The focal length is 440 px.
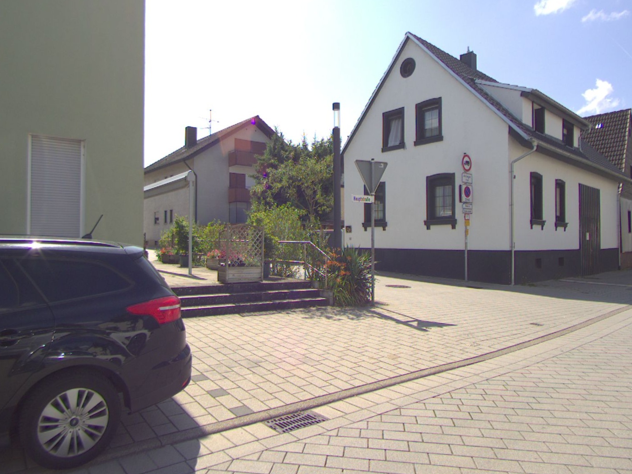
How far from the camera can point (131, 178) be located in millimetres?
7067

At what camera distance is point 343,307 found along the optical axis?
912cm

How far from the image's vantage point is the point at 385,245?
1887cm

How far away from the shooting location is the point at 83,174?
666 centimetres

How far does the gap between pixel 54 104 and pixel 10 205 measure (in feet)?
5.24

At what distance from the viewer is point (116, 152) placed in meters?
6.97

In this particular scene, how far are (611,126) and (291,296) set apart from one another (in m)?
28.0

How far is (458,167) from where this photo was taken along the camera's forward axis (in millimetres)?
16356

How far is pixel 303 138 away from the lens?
1082 inches

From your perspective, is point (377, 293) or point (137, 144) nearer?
point (137, 144)

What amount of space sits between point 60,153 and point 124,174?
100cm

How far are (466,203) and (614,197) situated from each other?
47.8 ft

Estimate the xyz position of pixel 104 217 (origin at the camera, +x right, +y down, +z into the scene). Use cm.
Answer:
(-342, -30, 685)

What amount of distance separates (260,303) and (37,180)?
4.43m

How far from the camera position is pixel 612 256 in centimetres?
2548

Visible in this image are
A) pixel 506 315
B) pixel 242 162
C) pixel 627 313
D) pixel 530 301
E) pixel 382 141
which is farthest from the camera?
pixel 242 162

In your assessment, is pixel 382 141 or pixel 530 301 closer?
pixel 530 301

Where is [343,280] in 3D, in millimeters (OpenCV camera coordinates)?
(603, 925, 10010)

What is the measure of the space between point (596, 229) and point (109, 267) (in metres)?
25.4

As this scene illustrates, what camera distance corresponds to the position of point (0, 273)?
9.01 ft

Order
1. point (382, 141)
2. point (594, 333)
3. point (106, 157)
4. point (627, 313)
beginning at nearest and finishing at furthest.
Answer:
point (106, 157)
point (594, 333)
point (627, 313)
point (382, 141)

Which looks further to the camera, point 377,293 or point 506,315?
point 377,293

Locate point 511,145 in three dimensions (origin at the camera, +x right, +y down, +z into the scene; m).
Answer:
(6.58, -2.98, 15.57)
